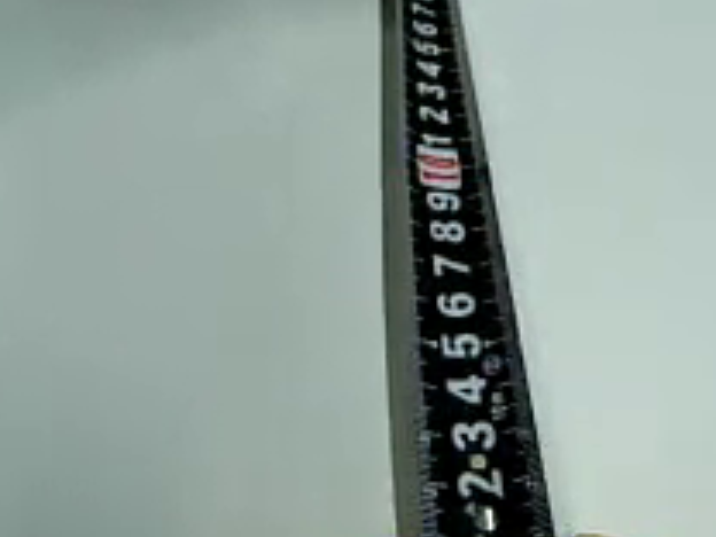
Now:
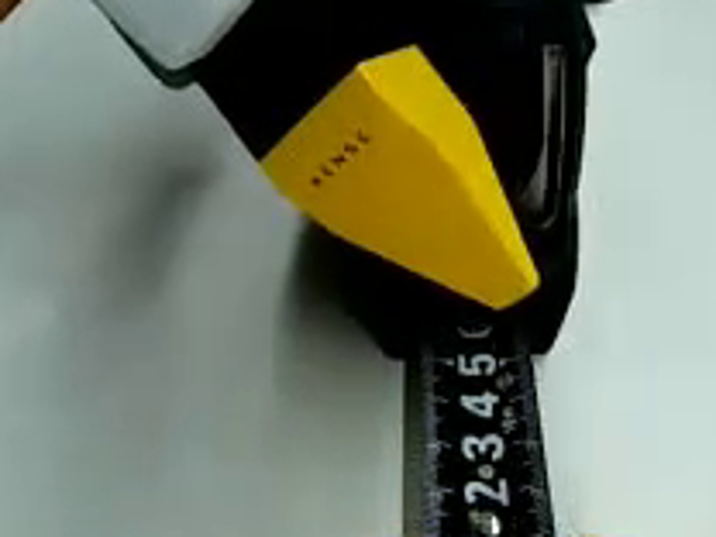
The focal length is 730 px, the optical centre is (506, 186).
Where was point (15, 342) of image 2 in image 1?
out of view
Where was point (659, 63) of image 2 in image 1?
out of view
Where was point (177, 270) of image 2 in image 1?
out of view
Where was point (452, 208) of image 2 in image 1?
out of view
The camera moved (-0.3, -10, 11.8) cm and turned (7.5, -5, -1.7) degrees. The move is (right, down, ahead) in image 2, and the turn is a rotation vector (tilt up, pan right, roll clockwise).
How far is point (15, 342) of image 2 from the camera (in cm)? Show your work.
In image 1: out of view, so can't triangulate
Estimated depth ≈ 15.8 cm
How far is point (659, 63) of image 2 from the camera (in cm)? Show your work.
In image 1: out of view, so can't triangulate
Estimated depth ≈ 27.0 cm
